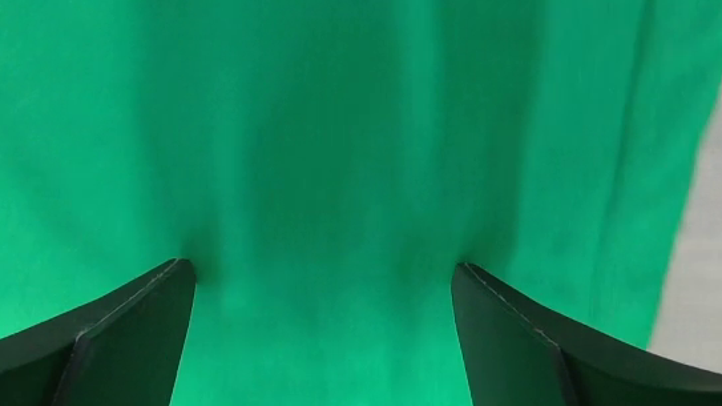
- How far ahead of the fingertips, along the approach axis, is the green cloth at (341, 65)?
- The green cloth at (341, 65): 32 millimetres.
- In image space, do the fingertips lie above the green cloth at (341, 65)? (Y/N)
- N.
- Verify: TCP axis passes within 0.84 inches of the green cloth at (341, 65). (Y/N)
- N
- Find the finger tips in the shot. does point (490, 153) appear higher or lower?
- In the shot, point (490, 153) appears higher than the finger tips.
